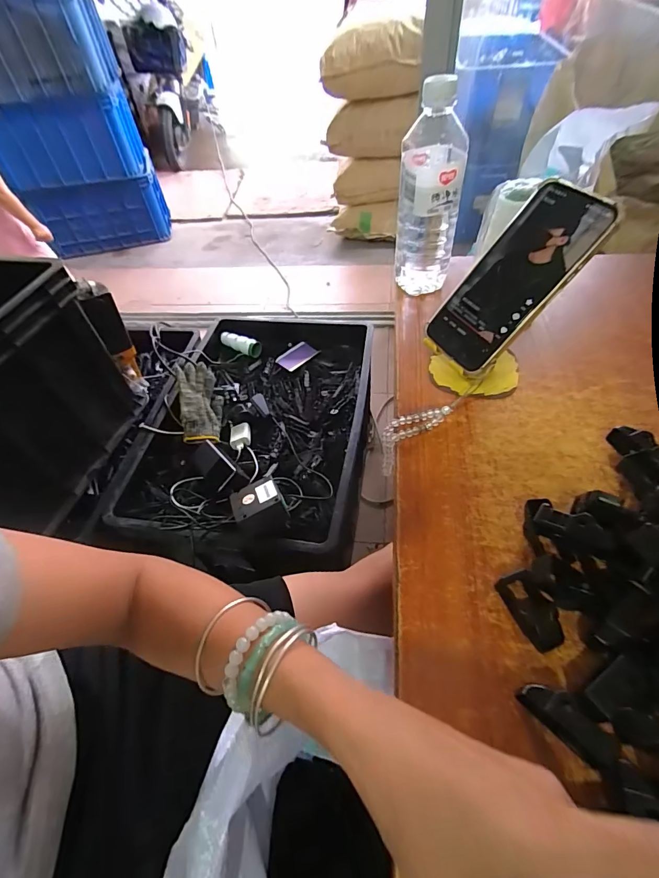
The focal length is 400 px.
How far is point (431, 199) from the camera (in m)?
0.433
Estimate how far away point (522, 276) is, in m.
0.359
